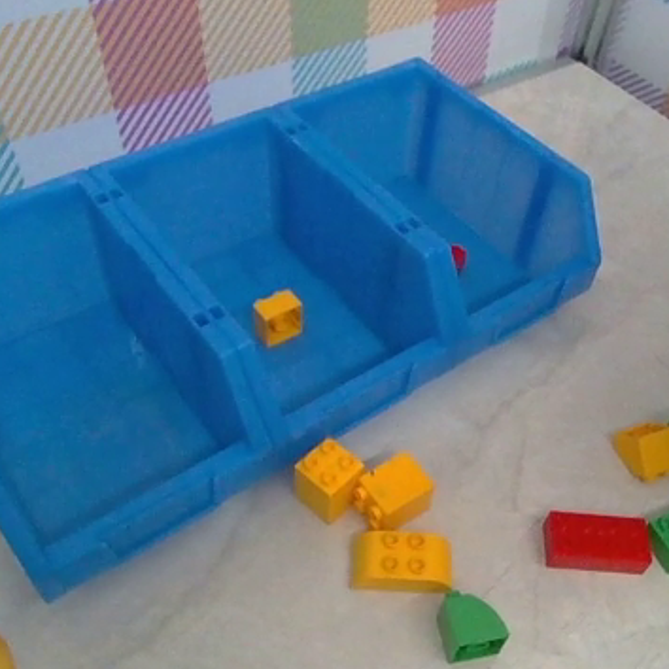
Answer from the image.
Input: check: width of the yellow lego near 394,560 < 2 centimetres?
Output: no
Input: Tell me how far into the scene the yellow lego near 394,560 sits, measured from the camera. Roughly is fine.
Output: Maybe 45 centimetres.
Input: Okay, and how long is the yellow lego near 394,560? Roughly is fine.
Output: Around 6 centimetres long.
Input: Please tell me the depth of the blue tray near 70,318 as seen from the camera. Roughly is fine.
Output: 57 centimetres from the camera.
Input: Could you tell me how far apart the yellow lego near 394,560 and the blue tray near 70,318 really are? Roughly is fine.
Output: About 32 centimetres.
